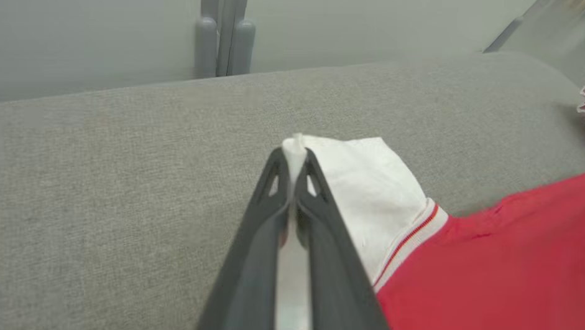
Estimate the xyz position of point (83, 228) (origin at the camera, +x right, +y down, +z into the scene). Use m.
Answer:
(-0.129, 0.039, 0.183)

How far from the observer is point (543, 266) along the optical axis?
0.25 metres

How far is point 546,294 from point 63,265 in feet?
1.12

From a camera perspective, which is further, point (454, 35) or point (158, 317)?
point (454, 35)

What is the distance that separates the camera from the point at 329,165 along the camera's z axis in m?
0.14

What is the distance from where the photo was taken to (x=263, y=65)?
65.7 cm

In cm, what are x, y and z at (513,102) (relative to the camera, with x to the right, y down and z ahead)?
(31.2, -8.8, 42.2)

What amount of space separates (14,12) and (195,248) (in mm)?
462

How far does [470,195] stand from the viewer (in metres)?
0.29

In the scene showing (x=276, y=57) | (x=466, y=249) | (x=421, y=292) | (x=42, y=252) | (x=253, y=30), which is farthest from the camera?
(x=276, y=57)

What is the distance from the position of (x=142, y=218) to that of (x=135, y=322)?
0.197 ft

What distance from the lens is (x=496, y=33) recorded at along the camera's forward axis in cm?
97.3

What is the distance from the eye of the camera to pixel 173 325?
0.17 meters

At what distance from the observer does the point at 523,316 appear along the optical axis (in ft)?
0.74

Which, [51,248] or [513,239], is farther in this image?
[513,239]

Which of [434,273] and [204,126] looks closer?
[434,273]

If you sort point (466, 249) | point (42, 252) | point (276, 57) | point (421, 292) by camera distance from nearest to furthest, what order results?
point (42, 252) < point (421, 292) < point (466, 249) < point (276, 57)

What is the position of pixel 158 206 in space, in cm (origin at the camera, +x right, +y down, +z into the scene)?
(-9.0, 2.8, 20.3)

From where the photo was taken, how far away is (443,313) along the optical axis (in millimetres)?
211

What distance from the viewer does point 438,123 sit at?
339 millimetres

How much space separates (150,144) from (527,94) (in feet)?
1.71

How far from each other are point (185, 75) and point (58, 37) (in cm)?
22.1

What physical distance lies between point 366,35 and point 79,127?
655 millimetres
